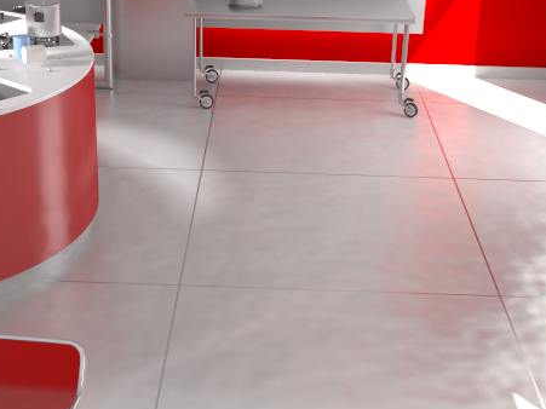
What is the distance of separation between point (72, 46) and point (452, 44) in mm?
3732

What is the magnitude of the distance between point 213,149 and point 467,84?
8.10 feet

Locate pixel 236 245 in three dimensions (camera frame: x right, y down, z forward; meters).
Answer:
(-0.19, 0.21, 5.45)

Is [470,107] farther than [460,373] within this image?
Yes

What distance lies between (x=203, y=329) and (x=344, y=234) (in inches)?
49.0

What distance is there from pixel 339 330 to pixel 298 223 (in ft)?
3.79

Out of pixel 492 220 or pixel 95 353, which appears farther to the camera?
pixel 492 220

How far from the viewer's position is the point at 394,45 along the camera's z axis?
26.0 ft

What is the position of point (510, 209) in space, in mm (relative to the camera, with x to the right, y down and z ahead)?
(1318, 31, 5994)

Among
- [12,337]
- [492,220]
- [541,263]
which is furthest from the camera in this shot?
[492,220]

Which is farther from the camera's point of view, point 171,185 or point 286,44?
point 286,44

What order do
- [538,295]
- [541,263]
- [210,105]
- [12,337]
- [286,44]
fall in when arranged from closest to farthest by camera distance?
[12,337] < [538,295] < [541,263] < [210,105] < [286,44]

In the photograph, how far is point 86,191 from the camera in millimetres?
5299

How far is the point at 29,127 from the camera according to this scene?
4704 mm

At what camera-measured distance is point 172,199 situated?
19.6ft

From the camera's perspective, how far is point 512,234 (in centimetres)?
569

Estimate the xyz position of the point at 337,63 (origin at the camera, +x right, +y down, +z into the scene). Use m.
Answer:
(0.50, -1.10, 8.39)

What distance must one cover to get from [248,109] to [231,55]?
103 cm

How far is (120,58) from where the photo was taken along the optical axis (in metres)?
8.03

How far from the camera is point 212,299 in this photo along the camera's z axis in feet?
16.1

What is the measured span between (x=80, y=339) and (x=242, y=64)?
167 inches

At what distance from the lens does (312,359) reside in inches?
175

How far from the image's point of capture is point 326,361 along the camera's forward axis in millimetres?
4439
